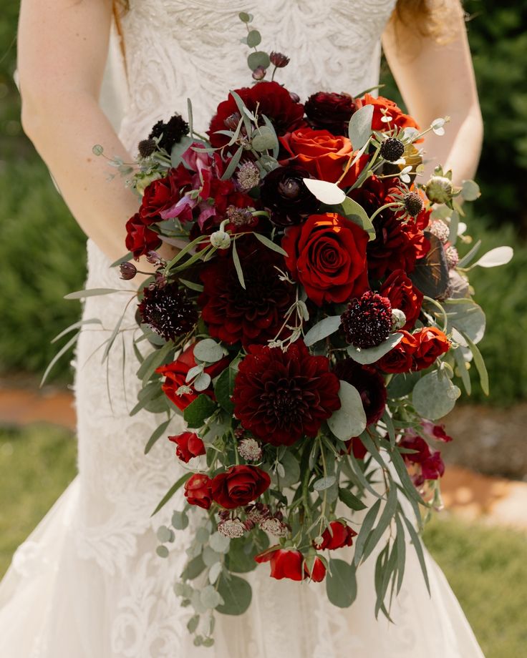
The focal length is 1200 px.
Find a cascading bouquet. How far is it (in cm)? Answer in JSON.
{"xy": [301, 335], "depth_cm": 120.3}
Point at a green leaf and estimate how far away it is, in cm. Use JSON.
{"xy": [348, 413], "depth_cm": 115.5}
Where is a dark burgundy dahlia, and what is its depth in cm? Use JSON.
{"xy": [249, 300], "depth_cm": 116.6}
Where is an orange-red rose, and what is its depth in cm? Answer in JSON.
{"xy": [328, 257], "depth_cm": 114.5}
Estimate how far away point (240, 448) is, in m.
1.17
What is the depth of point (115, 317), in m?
1.51
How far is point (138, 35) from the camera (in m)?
1.44
